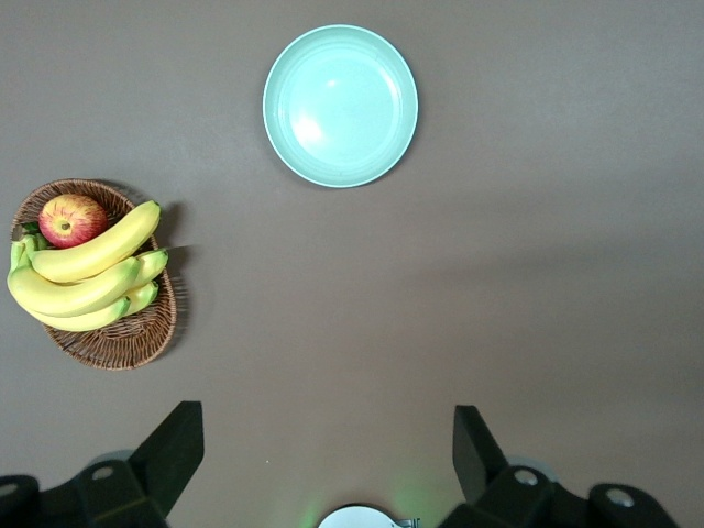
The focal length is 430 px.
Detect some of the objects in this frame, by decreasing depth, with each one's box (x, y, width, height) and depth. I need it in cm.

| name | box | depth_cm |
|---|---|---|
| brown wicker basket | [11, 178, 166, 193] | 63.7 |
| yellow banana | [123, 282, 35, 35] | 57.4 |
| turquoise plate | [263, 25, 155, 162] | 56.3 |
| yellow banana | [132, 249, 36, 39] | 55.8 |
| yellow banana | [25, 296, 106, 36] | 55.2 |
| red apple | [37, 194, 71, 55] | 53.6 |
| yellow banana | [7, 237, 133, 80] | 53.3 |
| yellow banana | [30, 200, 131, 83] | 53.0 |

